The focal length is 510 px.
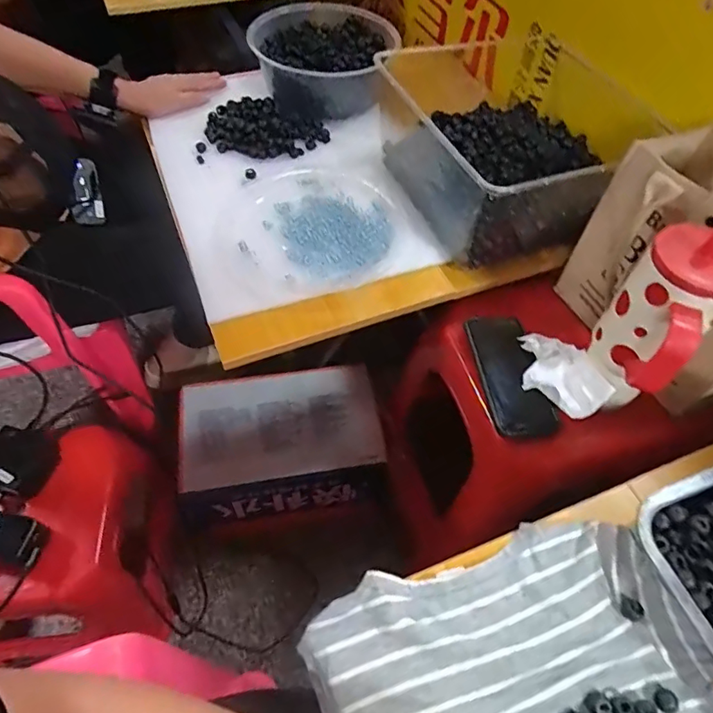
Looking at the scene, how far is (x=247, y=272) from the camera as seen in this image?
25.61 inches

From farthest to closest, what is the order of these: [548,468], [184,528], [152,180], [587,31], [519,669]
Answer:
1. [587,31]
2. [184,528]
3. [152,180]
4. [548,468]
5. [519,669]

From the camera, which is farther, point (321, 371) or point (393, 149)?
point (321, 371)

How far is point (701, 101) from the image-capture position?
141.6 centimetres

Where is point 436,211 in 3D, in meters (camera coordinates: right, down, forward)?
(0.109, -0.196, 0.692)

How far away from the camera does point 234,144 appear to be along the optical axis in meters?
0.756

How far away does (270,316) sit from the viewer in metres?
0.613

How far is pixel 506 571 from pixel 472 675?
8.0 cm

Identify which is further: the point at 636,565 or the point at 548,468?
the point at 548,468

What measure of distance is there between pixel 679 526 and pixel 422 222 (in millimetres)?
470

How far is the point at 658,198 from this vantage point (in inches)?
20.35

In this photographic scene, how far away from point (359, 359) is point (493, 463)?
41.1 cm

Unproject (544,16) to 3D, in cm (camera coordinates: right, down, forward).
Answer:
(47.1, -85.0, 127.9)

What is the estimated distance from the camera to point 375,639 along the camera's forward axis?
15.12 inches

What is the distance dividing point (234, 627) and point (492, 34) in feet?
3.611

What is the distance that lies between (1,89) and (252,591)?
0.802m

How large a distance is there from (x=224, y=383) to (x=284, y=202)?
1.120 ft

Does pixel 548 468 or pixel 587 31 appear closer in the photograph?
pixel 548 468

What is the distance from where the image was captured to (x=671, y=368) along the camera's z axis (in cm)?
44.4

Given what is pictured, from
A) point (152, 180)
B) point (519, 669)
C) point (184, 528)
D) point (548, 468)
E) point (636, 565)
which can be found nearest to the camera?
point (519, 669)

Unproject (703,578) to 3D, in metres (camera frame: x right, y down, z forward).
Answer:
(0.261, 0.167, 0.385)

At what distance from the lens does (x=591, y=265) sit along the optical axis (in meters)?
0.646

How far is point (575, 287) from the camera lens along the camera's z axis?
0.675 m
